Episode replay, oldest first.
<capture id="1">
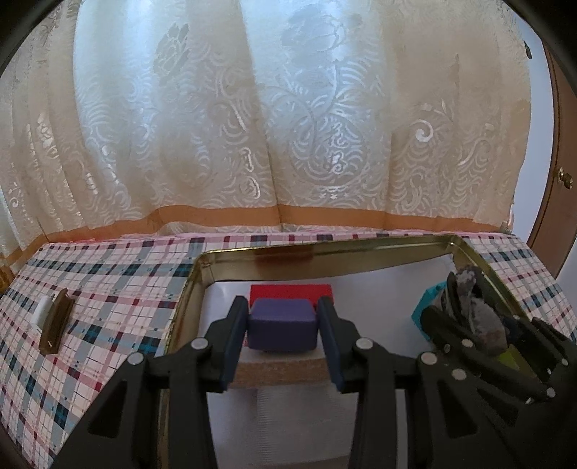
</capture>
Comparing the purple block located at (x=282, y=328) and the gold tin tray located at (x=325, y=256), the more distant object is the gold tin tray.
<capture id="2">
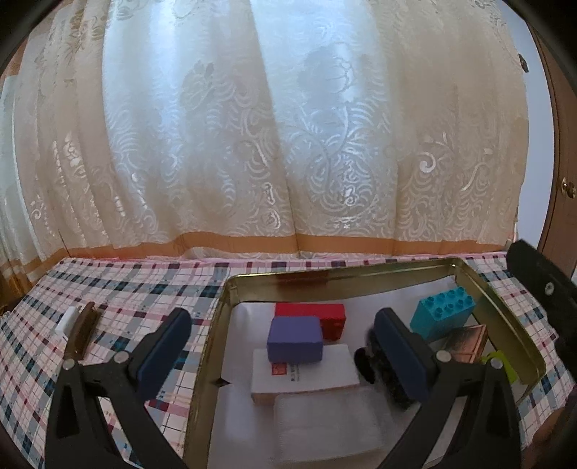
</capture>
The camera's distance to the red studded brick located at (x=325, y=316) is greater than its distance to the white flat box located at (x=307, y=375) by four centimetres.
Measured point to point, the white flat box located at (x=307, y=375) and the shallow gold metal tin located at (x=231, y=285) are twelve centimetres apart.
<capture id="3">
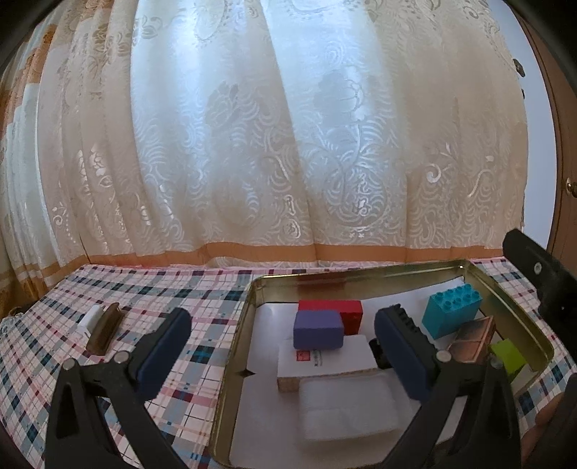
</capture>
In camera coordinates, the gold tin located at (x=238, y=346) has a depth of seventeen centimetres.
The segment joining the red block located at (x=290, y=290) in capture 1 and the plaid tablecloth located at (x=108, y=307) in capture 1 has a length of twenty-two centimetres.
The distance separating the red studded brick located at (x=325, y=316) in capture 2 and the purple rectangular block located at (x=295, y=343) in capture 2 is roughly five centimetres.
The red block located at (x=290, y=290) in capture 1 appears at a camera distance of sixteen centimetres.
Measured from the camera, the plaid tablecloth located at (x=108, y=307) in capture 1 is nineteen centimetres away.
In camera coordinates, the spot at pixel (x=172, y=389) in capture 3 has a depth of sixteen centimetres.
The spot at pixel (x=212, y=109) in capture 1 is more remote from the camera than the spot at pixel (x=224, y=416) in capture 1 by nine centimetres.
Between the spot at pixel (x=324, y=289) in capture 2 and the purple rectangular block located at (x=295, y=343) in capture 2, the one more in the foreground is the purple rectangular block located at (x=295, y=343) in capture 2.
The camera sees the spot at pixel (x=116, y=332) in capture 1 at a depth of seventeen centimetres.
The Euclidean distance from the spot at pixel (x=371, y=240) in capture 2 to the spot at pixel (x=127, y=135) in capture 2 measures forty centimetres.
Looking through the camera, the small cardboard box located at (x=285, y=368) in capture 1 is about eleven centimetres away.
